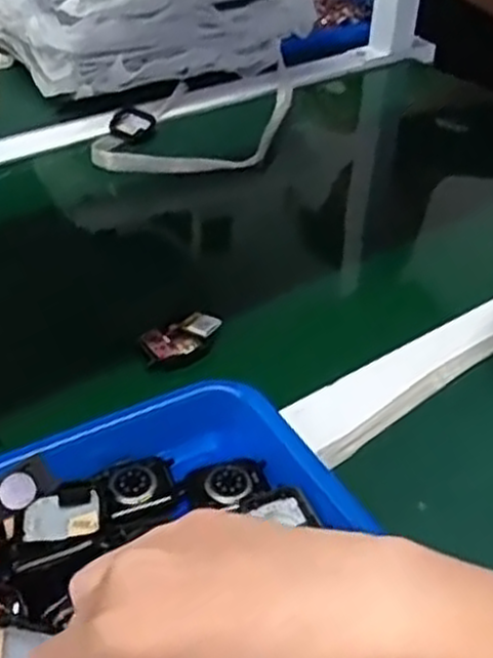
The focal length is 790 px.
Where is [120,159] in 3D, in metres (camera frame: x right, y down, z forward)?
(-0.115, -0.155, 0.717)

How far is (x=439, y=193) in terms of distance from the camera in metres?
1.545

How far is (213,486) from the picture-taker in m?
0.411

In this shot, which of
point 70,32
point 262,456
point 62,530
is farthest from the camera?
point 70,32

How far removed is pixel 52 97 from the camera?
0.805 m

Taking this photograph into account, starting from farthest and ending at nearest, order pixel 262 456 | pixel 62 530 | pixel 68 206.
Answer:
1. pixel 68 206
2. pixel 262 456
3. pixel 62 530

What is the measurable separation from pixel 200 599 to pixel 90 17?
644 millimetres

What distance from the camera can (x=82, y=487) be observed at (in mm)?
403

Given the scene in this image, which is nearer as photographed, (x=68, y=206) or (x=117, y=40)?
(x=117, y=40)

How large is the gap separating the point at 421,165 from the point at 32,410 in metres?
0.734

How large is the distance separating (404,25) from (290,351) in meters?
0.508

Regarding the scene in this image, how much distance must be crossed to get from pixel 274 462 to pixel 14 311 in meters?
0.915

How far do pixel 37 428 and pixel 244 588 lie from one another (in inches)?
42.73

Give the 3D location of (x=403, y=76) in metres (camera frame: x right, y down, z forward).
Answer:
(0.194, -0.312, 0.960)

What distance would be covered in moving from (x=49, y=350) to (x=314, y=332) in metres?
0.434

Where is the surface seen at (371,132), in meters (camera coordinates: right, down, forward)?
(0.162, -0.254, 1.011)

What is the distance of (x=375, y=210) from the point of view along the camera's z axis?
105.6cm

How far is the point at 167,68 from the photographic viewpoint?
0.828m

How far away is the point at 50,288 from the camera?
1.286m

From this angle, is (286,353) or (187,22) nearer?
(187,22)

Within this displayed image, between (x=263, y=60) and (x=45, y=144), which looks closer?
(x=45, y=144)

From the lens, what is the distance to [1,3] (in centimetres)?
87.5

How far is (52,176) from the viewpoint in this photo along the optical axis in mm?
873
